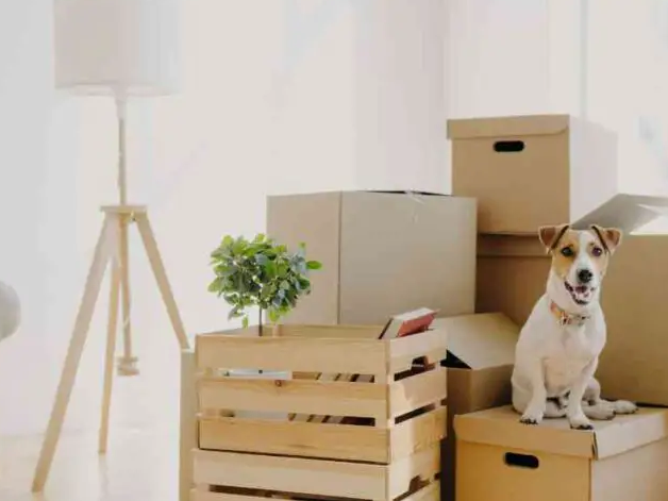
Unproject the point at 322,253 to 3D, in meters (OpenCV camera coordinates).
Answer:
(-0.02, 0.01, 2.54)

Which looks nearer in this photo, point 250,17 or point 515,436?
point 515,436

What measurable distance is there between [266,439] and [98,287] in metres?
1.11

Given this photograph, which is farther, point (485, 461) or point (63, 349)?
point (63, 349)

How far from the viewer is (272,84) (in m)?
4.51

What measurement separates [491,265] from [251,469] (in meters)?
0.95

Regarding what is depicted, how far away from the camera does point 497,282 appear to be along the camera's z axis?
2.87 metres

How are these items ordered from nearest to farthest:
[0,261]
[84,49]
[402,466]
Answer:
[402,466], [84,49], [0,261]

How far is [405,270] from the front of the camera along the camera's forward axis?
263 cm

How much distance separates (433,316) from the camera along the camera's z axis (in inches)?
91.8

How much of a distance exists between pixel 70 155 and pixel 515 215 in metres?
1.83

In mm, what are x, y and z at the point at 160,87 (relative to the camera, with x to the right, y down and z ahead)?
(-516, -483, 3386)

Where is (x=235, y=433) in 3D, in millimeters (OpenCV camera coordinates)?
(-192, 358, 2224)

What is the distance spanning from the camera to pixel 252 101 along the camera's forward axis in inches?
174

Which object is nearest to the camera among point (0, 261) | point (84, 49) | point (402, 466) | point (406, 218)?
point (402, 466)

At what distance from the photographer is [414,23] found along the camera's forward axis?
504 cm

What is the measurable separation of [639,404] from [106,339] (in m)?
1.86

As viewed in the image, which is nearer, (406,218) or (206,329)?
(406,218)

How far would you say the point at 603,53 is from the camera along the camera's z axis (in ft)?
14.6

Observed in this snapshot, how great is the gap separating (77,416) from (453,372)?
6.31ft

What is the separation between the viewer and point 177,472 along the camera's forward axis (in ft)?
10.4

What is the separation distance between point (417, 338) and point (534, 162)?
71 cm

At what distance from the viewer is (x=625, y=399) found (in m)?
2.55
